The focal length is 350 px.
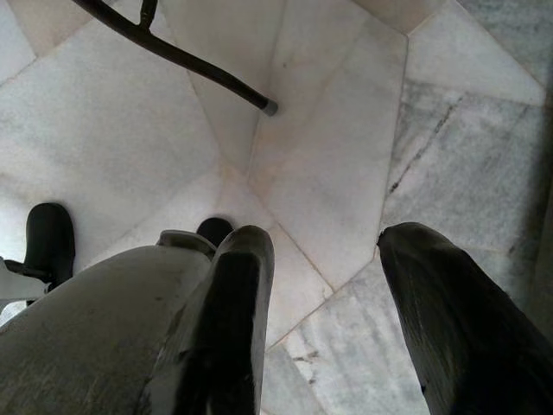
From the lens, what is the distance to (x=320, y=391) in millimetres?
629

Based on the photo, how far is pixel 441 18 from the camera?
0.642 meters

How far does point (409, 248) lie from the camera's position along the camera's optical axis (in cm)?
8.3

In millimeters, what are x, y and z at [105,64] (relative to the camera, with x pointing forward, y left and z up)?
(593, 291, 235)

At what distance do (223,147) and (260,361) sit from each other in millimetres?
566

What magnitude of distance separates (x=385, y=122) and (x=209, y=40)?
0.344m

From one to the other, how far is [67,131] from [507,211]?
80.9cm

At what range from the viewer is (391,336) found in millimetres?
643

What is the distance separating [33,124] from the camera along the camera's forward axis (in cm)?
58.7

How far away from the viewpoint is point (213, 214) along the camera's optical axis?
0.611m

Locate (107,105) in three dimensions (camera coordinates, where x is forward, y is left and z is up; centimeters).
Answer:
(59.5, 28.9, 16.5)

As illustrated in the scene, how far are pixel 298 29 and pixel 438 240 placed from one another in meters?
0.625

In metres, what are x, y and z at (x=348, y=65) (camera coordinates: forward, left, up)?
(0.628, -0.129, 0.246)

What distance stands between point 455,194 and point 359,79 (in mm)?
278

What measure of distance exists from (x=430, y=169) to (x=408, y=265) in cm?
62.1

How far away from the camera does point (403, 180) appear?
2.097 feet

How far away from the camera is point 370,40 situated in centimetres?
63.1

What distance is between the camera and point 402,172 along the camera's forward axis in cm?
63.8

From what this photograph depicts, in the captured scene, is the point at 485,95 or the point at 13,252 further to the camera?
the point at 485,95
